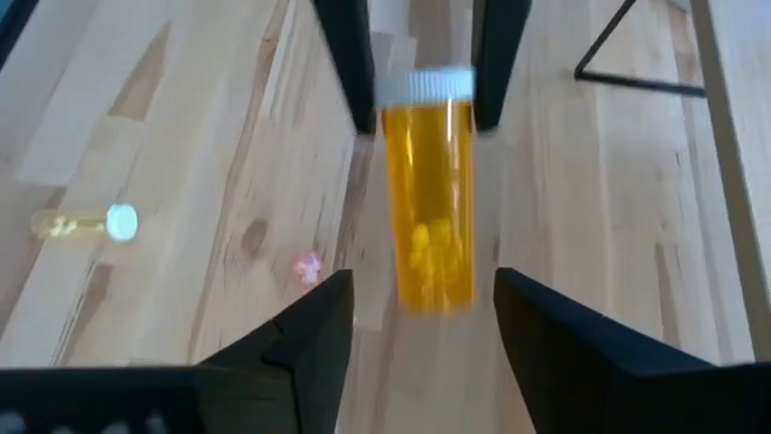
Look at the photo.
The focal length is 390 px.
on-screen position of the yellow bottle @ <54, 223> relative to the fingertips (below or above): above
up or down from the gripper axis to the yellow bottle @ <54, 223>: down
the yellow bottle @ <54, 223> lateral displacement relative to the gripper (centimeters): left: 27.0
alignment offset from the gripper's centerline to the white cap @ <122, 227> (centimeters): left: 21.2, then down: 5.2
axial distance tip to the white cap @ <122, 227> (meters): 0.170
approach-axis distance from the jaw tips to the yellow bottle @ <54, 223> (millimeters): 179
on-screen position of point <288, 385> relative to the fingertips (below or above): below
